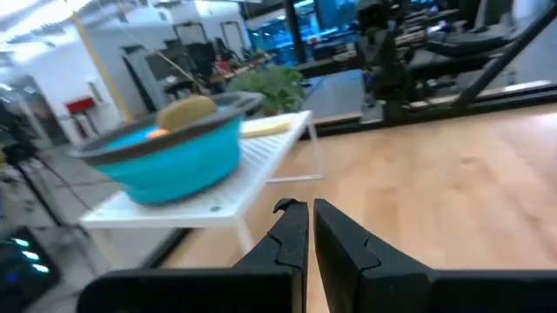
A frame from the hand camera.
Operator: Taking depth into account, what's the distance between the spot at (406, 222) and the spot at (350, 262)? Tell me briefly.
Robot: Around 35.9 cm.
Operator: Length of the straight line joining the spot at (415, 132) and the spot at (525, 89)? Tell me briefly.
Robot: Roughly 27.5 cm in a straight line.
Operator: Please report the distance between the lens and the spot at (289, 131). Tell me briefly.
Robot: That's 43.3 cm.
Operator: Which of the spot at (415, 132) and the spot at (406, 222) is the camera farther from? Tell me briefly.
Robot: It's the spot at (415, 132).
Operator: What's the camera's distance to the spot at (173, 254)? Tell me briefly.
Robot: The spot at (173, 254) sits about 46.0 cm away.
